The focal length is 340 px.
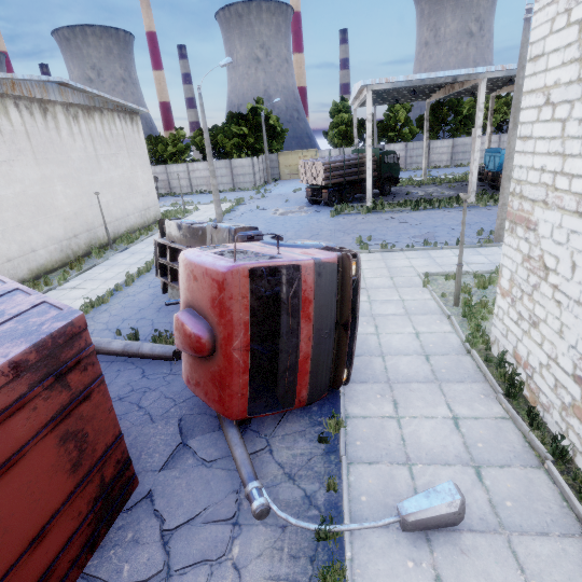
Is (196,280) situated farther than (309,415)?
No

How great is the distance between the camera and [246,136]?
41810 millimetres

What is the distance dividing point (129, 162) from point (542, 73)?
24.2 meters

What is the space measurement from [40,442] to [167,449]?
2604 millimetres

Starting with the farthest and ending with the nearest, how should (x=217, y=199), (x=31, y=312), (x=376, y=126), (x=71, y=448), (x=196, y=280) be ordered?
(x=376, y=126) > (x=217, y=199) > (x=196, y=280) > (x=31, y=312) > (x=71, y=448)

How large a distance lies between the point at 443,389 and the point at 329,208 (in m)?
20.9

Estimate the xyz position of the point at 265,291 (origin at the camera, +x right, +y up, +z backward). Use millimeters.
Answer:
(-454, 13, -6261)

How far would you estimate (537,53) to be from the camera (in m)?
5.57

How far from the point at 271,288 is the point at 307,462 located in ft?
10.1

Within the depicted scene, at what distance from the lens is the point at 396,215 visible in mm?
22273

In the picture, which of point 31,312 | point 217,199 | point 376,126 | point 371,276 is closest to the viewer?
point 31,312

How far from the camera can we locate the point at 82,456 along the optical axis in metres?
4.64

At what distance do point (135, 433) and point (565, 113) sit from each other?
9083 mm

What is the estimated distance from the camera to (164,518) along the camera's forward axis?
5.19m

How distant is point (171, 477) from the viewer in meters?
5.82

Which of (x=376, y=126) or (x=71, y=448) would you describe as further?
(x=376, y=126)

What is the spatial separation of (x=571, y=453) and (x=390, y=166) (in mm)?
26855

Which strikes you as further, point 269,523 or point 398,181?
point 398,181

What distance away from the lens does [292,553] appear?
15.4ft

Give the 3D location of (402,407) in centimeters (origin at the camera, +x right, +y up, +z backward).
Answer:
(217, -224, -683)

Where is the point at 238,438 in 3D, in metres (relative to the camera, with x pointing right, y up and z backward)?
(-0.90, -2.52, -6.16)

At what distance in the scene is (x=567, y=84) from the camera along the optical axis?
4.93 meters

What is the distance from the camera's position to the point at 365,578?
438 centimetres
